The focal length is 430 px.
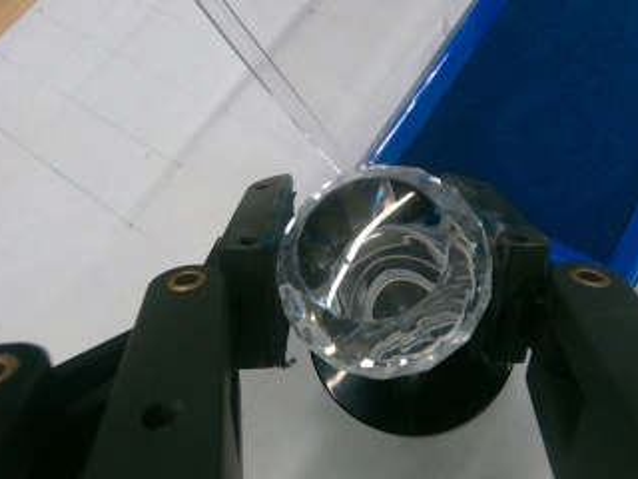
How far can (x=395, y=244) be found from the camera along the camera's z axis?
0.09 m

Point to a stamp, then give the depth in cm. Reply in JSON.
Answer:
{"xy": [385, 270], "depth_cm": 8.6}

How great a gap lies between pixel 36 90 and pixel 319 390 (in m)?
0.20

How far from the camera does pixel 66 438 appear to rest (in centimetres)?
6.5

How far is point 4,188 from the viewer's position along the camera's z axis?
197mm

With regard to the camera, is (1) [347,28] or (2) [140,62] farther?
(2) [140,62]

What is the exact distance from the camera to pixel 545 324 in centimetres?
7.6

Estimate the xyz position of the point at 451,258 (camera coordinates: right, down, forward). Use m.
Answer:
(0.026, 0.004, 0.083)

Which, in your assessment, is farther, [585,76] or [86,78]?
[86,78]

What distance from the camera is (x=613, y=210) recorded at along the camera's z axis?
114mm

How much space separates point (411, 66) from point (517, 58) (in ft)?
0.14

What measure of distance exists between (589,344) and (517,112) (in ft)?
0.31

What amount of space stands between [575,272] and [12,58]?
0.28 m

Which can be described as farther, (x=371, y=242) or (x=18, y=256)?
(x=18, y=256)

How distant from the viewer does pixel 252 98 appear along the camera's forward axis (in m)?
0.18

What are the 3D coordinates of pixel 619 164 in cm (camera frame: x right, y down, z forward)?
(8.6, -2.2, 11.8)

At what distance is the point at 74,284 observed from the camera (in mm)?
168

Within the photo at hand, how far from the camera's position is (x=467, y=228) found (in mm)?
84
